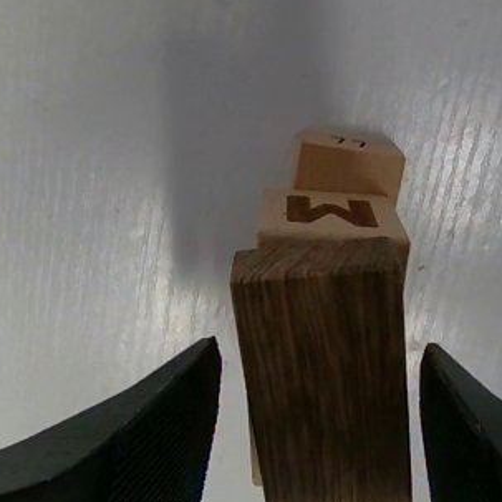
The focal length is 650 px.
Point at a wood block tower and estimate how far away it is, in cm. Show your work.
Pixel: (312, 290)
Opposite edges: (238, 334), (405, 332)
Apparent size = √((405 - 238)² + (334 - 332)²) = 167 px
True size ≈ 3.0 cm
Depth = focal length × true size / apparent size = 650 × 3.0 / 167 = 11.7 cm
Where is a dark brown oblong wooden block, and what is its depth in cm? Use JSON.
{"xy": [322, 390], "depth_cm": 11.9}
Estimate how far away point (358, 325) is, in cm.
11.4
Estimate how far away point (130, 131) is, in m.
0.157
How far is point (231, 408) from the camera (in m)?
0.192
